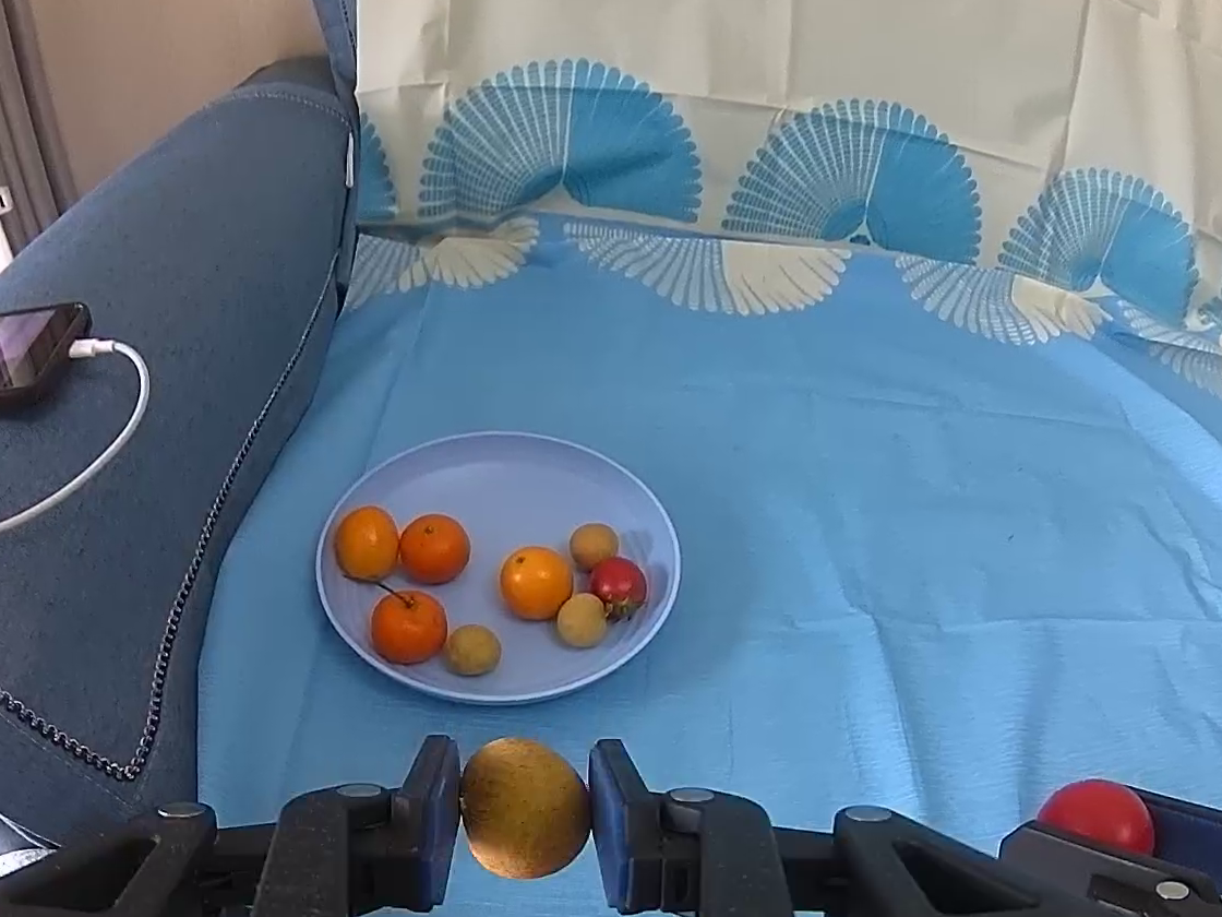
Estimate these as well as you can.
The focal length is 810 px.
(1) Trimming a strip off just one side edge, which side, right or left, would you crop to cut out the brownish-yellow round fruit at <524, 798> but keep the phone?
Solution: right
(2) In the camera view, does sliding the phone away from the brownish-yellow round fruit at <524, 798> mean moving it left or right?
Solution: left
(3) Treated as a south-up map, would the phone lie to the north of the brownish-yellow round fruit at <524, 798>?
Solution: no
(4) Which of the brownish-yellow round fruit at <524, 798> or the phone has the larger y coordinate if y increases upward in the image?
Solution: the phone
(5) With two side-by-side cameras at this spot, which would have the smaller pixel offset between views: the phone or the brownish-yellow round fruit at <524, 798>?
Solution: the phone
(6) In 'the brownish-yellow round fruit at <524, 798> is ___ the camera than the phone', which phrase, farther from or closer to, would make the sentence right?
Solution: closer to
